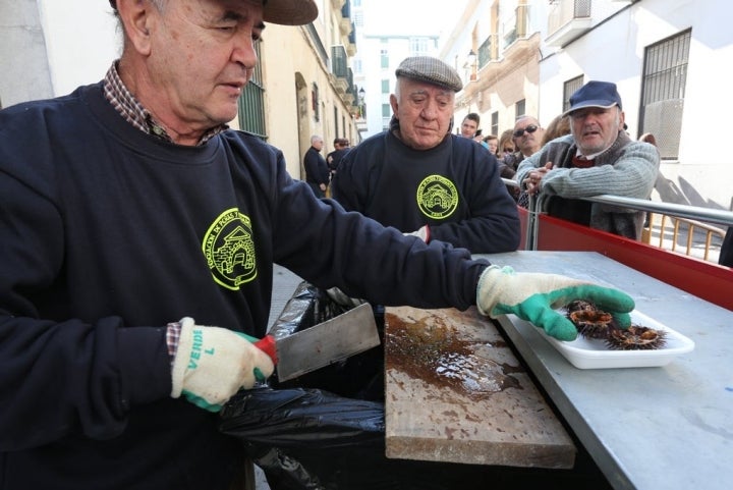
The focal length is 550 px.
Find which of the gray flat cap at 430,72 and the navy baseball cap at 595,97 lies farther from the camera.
The navy baseball cap
